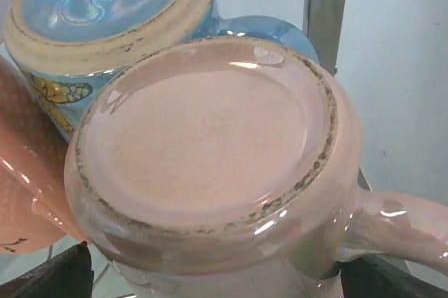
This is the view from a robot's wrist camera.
Which side of the fingers is the light blue cup on, and how far over? I need it in cm.
Left: 4.3 centimeters

How far from the camera would you say the light blue cup is? I need it in cm.
15.5 centimeters

